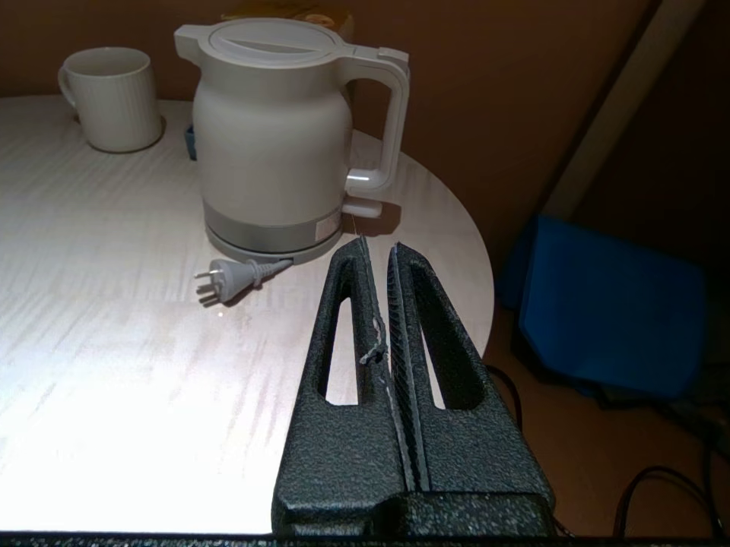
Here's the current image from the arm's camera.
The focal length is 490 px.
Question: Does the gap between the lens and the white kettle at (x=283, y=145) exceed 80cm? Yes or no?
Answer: No

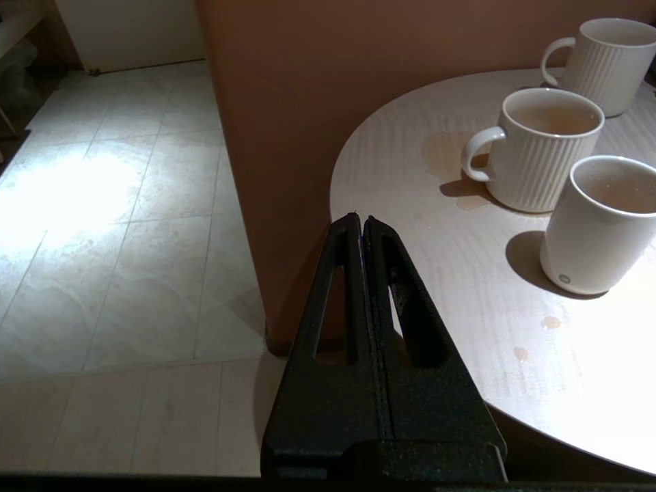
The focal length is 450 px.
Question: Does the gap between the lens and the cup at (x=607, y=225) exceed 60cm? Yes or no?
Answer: No

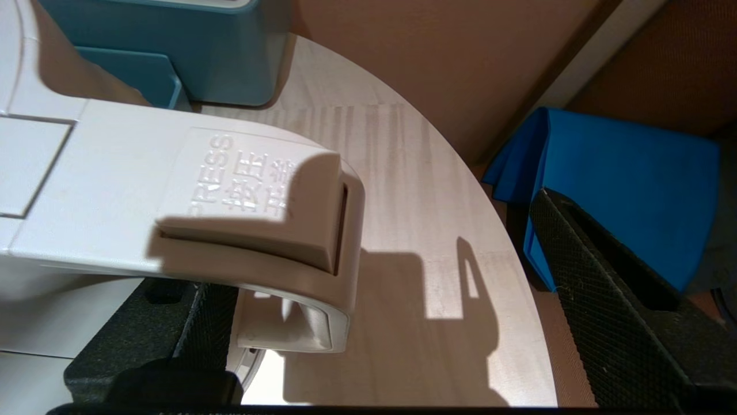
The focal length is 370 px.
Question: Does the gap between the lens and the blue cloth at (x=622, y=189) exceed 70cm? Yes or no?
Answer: No

